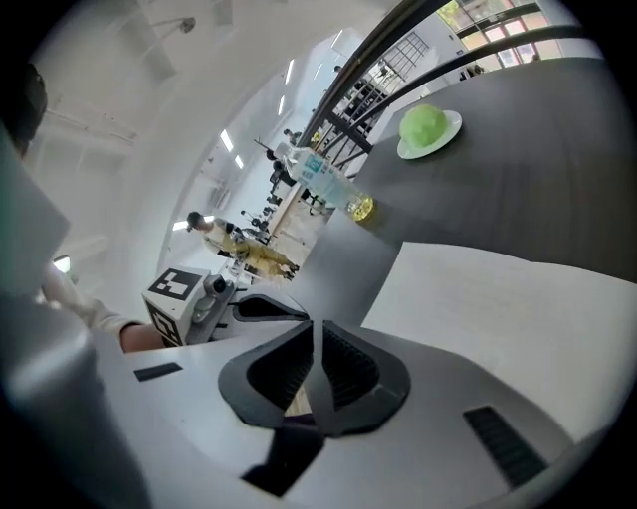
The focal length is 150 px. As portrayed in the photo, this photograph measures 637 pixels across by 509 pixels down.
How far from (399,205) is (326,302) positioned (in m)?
0.23

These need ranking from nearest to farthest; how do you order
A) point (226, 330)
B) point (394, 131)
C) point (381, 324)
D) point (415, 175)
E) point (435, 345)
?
point (435, 345), point (226, 330), point (381, 324), point (415, 175), point (394, 131)

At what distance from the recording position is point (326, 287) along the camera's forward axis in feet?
1.02

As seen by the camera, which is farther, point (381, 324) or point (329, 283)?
point (329, 283)

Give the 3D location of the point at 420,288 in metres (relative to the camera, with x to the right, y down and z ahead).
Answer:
(0.119, 0.047, 0.154)

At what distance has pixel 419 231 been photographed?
187mm

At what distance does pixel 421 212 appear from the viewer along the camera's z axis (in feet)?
0.64

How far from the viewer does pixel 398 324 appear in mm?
156

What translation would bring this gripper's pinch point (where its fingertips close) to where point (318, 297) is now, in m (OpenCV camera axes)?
(0.005, 0.054, 0.214)

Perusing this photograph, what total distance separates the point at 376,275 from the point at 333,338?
6.11 inches

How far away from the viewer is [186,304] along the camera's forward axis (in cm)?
12.4

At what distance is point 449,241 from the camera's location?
145 millimetres

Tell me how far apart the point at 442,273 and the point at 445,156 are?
202 millimetres

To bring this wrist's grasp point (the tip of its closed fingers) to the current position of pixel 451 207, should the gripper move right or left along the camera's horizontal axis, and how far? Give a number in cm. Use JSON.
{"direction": "right", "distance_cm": 18.0}

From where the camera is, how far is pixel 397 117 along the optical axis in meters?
0.37

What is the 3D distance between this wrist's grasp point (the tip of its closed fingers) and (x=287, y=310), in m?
0.07

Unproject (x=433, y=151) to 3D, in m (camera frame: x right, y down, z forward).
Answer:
(0.202, -0.173, 0.199)

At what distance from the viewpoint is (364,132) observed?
2607 mm

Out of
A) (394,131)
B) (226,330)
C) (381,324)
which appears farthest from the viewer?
(394,131)

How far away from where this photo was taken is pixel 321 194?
0.28 metres

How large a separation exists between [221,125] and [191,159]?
66.0cm

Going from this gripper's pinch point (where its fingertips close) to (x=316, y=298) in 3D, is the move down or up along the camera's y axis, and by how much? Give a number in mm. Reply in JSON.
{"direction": "down", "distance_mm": 58}

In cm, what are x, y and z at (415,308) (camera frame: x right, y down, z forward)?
(11.1, 6.9, 14.8)

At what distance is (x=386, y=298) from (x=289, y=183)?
2.57m

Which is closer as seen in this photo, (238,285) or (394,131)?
(238,285)

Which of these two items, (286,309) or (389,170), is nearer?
(286,309)
